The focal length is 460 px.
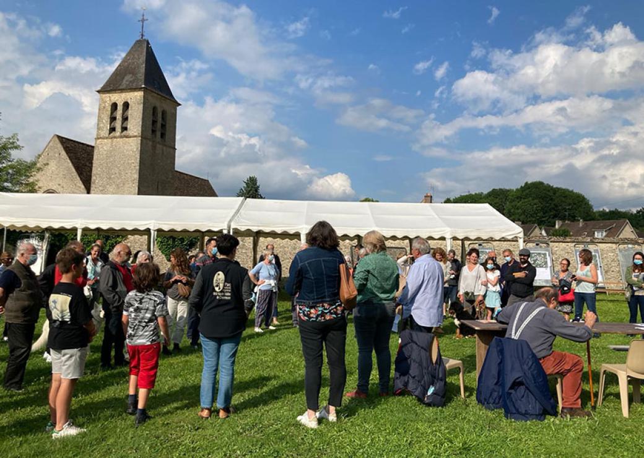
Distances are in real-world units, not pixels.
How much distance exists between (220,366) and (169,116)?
107ft

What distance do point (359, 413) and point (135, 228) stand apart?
1004 cm

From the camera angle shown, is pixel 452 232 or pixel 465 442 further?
pixel 452 232

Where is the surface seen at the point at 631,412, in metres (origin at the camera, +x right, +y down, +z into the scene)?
(3.11, 1.85, 4.64)

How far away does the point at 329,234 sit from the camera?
13.6 ft

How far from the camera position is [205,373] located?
420cm

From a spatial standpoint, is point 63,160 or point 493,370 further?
point 63,160

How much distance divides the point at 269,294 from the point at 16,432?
18.9 feet

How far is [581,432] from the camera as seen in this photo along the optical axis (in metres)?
4.03

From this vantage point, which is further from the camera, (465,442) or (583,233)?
(583,233)

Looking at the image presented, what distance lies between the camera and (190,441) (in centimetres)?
379

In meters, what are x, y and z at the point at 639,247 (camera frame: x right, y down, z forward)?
(14.13, 0.81, 20.53)

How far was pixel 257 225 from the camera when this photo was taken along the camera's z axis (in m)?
12.8

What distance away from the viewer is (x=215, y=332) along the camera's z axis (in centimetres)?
408

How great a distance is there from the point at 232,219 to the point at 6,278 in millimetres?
8006

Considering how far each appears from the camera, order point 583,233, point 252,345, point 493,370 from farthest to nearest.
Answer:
point 583,233
point 252,345
point 493,370

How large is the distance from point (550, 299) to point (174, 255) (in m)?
5.14

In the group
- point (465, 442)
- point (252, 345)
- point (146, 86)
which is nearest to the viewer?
point (465, 442)

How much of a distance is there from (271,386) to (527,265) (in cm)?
529

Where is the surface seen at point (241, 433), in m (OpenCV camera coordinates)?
(-0.68, 1.74, 3.93)

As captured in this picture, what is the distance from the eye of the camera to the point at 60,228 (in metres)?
13.0

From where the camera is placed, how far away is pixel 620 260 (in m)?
18.8

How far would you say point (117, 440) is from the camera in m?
3.81
